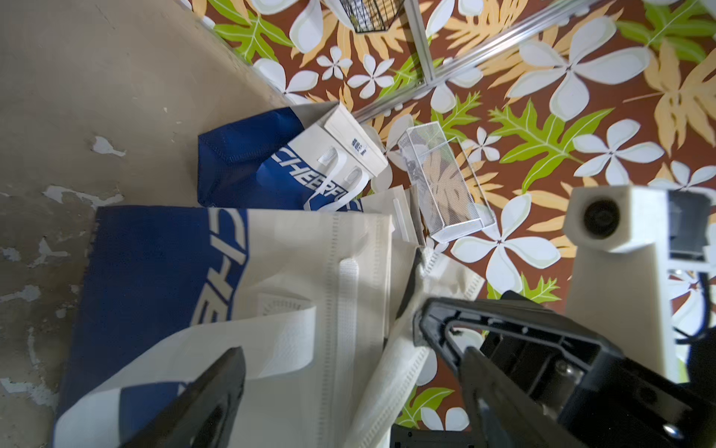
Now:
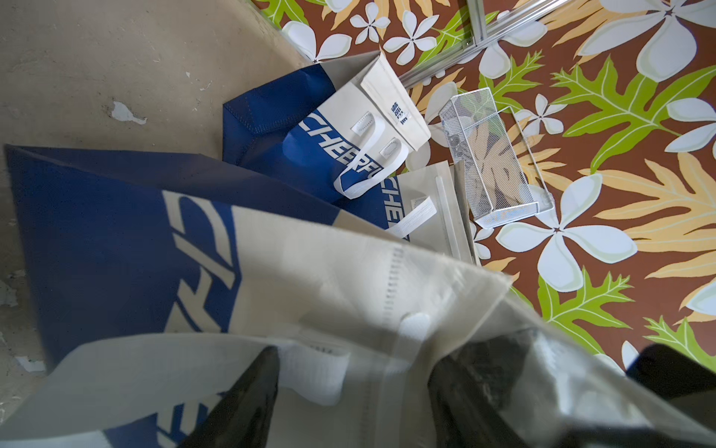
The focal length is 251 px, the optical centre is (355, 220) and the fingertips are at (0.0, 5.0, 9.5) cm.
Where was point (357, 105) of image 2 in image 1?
[322, 141]
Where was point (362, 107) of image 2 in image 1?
[326, 143]
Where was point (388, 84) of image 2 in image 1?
[347, 125]
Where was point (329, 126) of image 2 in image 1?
[298, 158]
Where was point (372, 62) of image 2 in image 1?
[333, 109]
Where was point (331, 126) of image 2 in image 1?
[300, 158]
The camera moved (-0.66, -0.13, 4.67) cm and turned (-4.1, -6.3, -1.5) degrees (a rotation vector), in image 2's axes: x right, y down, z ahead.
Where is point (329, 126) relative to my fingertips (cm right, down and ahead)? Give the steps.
Same point in image 1: (298, 158)
Lens distortion: small, but non-square pixels can throw off triangulation
Estimated depth ~ 29.7 cm
Right of the camera ~ -3.1 cm
Down from the camera ~ -10.3 cm
From the fingertips = (right, down, depth) - fingertips = (-3.1, -10.3, 29.7) - (0.0, 5.0, 9.5) = (-3.1, -15.3, 20.2) cm
Between the fingers? no
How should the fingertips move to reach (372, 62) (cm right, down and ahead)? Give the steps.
Same point in image 1: (333, 109)
Lens distortion: small
Without the rotation = (333, 109) rotated by (4.1, 6.3, 1.5) degrees = (364, 87)
Shift in y = 87 - 62 = 25 px
Pixels from centre = 87 - 220 = -133 px
Depth = (focal length * move down - pixels from centre * move ahead) / shift = (251 * (-0.13) - (-133) * 4.67) / 25 = (-32.63 - (-621.11)) / 25 = 588.48 / 25 = 23.5 cm
Right of the camera ~ 1.6 cm
Down from the camera ~ -13.8 cm
From the fingertips = (right, down, depth) - fingertips = (1.6, -13.8, 23.5) - (0.0, 5.0, 9.5) = (1.6, -18.8, 14.0) cm
Between the fingers? no
